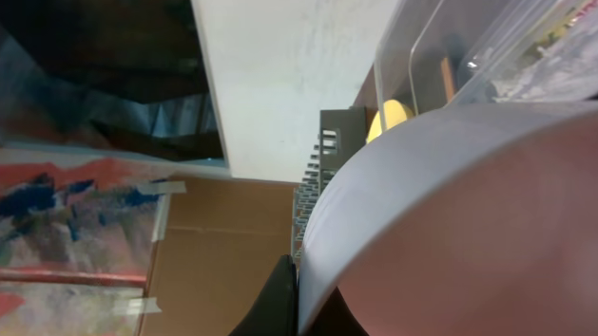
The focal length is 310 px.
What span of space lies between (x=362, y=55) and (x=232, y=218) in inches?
32.64

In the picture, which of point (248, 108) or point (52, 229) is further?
point (52, 229)

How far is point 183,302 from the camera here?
1092 millimetres

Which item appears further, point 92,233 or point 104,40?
point 92,233

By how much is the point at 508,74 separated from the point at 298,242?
2.761 feet

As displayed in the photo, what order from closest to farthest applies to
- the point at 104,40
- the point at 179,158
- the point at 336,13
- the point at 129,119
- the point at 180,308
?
the point at 336,13 < the point at 104,40 < the point at 129,119 < the point at 180,308 < the point at 179,158

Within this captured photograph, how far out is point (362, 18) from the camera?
1.788ft

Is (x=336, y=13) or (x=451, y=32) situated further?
(x=336, y=13)

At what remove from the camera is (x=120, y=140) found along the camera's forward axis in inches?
44.43

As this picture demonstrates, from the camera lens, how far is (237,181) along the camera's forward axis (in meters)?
1.277

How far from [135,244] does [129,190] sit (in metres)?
0.217

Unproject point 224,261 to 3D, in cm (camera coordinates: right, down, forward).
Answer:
(-27.8, 35.0, 115.3)

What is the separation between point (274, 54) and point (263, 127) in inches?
11.89

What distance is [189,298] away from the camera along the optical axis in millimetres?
1098

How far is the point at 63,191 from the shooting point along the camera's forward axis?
117.1cm

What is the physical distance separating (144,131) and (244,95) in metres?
0.485

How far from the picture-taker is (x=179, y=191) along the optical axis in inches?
48.46

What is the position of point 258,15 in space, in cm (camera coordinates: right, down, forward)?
(-7.4, -27.8, 55.7)

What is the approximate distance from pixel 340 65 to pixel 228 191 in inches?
30.55

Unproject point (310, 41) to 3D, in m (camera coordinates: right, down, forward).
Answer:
(0.022, -0.249, 0.604)

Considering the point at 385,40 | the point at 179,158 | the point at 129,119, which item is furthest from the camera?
the point at 179,158

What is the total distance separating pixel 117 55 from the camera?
763mm

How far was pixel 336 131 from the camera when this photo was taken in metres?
0.652
